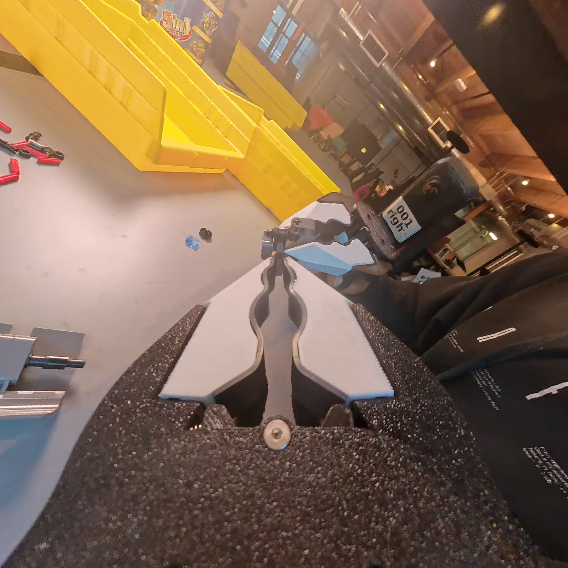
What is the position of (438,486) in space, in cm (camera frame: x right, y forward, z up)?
(2.9, 4.5, -3.8)

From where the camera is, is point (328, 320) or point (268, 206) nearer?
point (328, 320)

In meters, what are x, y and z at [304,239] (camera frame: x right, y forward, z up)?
(0.015, 0.168, 0.032)

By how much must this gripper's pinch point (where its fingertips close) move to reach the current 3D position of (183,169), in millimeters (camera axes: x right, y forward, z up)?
(-149, 201, 155)

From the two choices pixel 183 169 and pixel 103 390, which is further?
pixel 183 169

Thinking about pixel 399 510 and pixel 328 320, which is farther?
pixel 328 320

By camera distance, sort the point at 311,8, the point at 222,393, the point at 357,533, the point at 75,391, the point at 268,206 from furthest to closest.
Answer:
the point at 311,8 > the point at 268,206 > the point at 75,391 > the point at 222,393 > the point at 357,533

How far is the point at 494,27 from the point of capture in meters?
2.605

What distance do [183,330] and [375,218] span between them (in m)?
0.237

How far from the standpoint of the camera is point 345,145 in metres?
4.288

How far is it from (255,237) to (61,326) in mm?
274

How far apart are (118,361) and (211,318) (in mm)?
112

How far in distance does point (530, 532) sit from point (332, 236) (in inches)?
9.56

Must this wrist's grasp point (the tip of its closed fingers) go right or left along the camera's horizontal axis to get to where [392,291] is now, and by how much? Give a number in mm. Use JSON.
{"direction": "right", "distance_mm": 178}

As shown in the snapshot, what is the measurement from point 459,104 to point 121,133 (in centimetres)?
656.1

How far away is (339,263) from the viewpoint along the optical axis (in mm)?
184

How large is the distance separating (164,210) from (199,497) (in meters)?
0.297

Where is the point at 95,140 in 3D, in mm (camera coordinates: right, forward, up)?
(-219, 277, 167)

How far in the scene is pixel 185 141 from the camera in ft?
1.408

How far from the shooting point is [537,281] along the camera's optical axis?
299 mm

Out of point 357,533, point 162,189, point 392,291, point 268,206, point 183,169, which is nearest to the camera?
point 357,533

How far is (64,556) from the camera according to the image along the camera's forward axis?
0.037m

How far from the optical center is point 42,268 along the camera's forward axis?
0.529 ft

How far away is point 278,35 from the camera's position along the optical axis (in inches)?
154.62

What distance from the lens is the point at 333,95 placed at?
14.879 ft

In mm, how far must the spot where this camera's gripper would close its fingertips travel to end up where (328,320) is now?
71

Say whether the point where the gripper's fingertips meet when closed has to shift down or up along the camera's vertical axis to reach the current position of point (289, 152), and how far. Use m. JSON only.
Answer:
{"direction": "up", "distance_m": 0.322}
